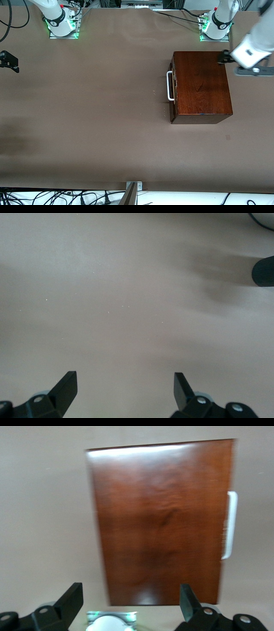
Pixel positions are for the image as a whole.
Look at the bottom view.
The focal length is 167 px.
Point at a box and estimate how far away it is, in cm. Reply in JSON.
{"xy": [162, 520], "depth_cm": 32.3}
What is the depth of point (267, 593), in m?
0.594
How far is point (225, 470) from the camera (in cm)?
29.0
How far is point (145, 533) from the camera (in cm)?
33.4
